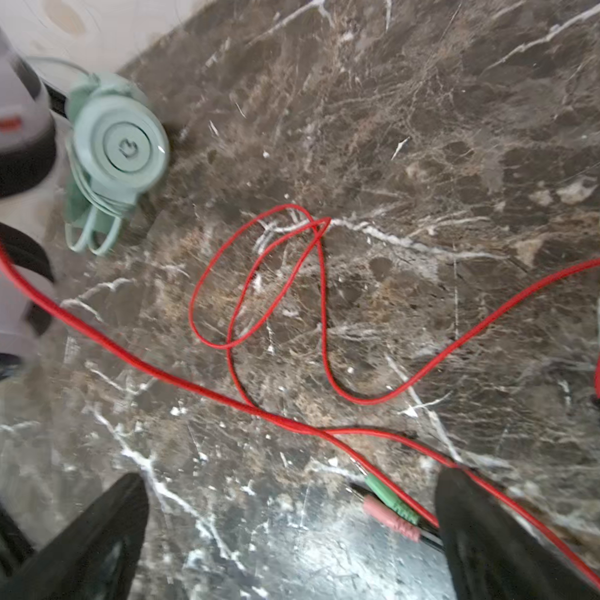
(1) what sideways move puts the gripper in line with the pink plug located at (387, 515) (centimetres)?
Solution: 5.7 cm to the right
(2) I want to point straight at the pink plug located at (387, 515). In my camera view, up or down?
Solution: down
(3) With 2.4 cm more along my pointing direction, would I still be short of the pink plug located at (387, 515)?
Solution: yes
